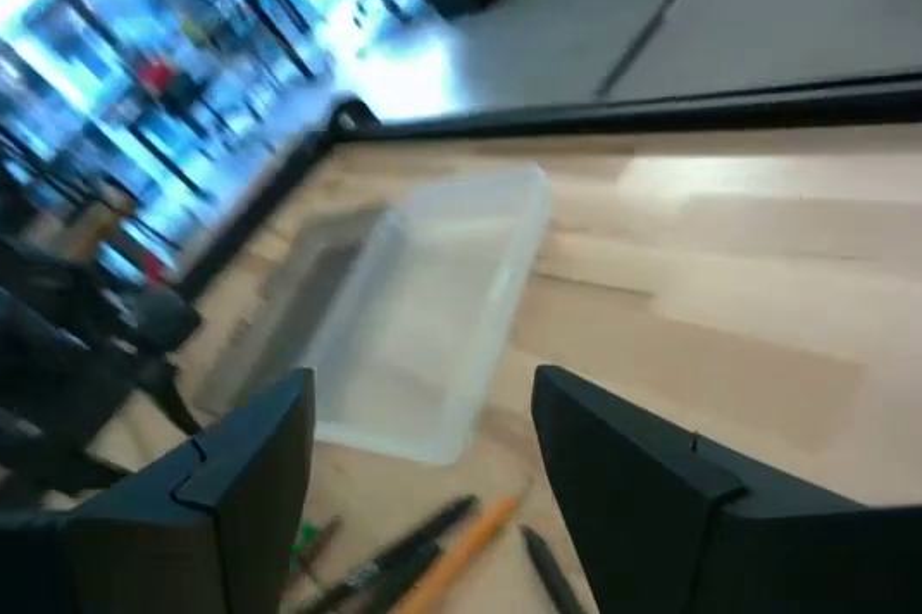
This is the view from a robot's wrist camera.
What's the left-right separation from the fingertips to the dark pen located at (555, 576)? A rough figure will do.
0.06 m right.

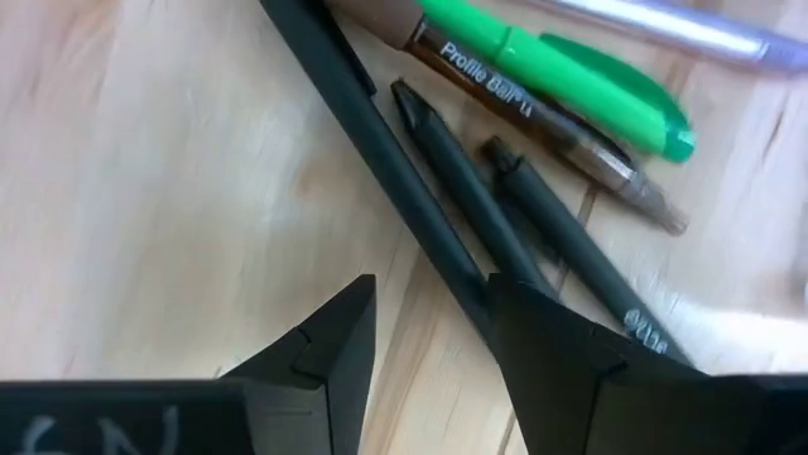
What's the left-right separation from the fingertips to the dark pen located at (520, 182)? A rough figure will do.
0.02 m right.

